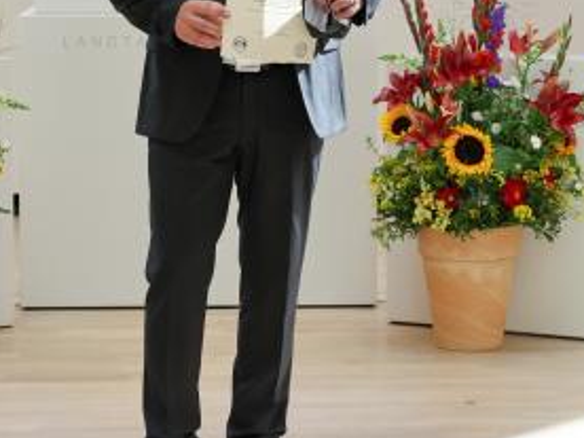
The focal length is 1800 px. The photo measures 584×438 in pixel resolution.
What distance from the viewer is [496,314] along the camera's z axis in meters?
4.88

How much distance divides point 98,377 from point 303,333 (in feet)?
2.41

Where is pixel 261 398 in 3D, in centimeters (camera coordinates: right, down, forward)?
(-6, 35, 348)

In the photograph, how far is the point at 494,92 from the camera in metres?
4.82

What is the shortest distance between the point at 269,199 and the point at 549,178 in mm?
1613

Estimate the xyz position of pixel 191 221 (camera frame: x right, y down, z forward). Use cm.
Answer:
(-19, 0, 333)

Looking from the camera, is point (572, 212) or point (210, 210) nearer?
point (210, 210)

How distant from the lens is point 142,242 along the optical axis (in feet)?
17.4

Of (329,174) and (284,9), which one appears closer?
(284,9)

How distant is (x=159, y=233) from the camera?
3357 millimetres

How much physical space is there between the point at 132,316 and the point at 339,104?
2.04 m

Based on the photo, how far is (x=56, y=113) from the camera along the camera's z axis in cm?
524

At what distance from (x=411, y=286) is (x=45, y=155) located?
113 centimetres

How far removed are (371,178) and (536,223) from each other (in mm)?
465

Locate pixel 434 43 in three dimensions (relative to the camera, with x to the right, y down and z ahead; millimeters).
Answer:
(386, -474, 4843)

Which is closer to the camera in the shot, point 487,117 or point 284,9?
point 284,9

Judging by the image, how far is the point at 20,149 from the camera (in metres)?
5.28

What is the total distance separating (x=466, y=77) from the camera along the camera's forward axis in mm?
4791

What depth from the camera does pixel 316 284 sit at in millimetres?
5397

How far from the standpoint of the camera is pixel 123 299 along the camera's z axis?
5359 mm

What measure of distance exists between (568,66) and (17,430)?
1941 mm
